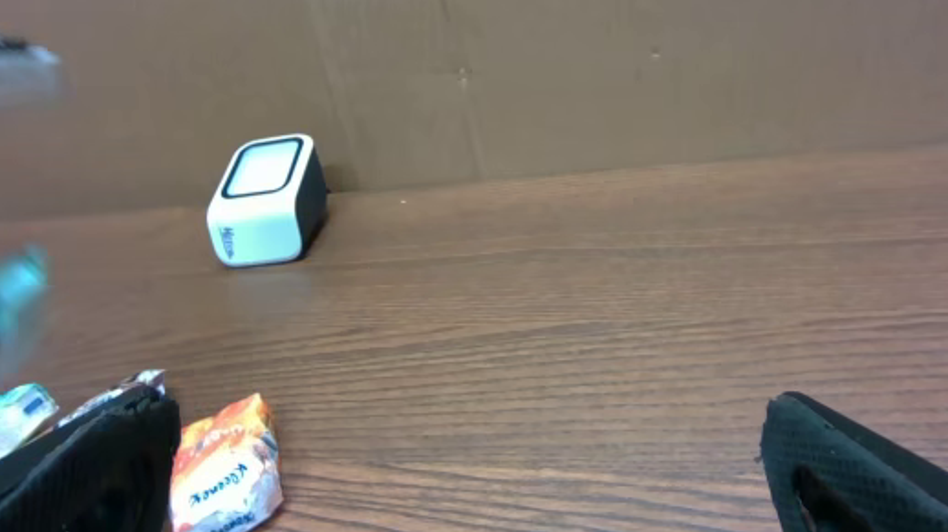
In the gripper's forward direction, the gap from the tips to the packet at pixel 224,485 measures one hundred thirty-six millimetres.
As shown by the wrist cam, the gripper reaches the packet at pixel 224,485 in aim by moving down.
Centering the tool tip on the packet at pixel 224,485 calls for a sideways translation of one hundred twenty-nine millimetres left.
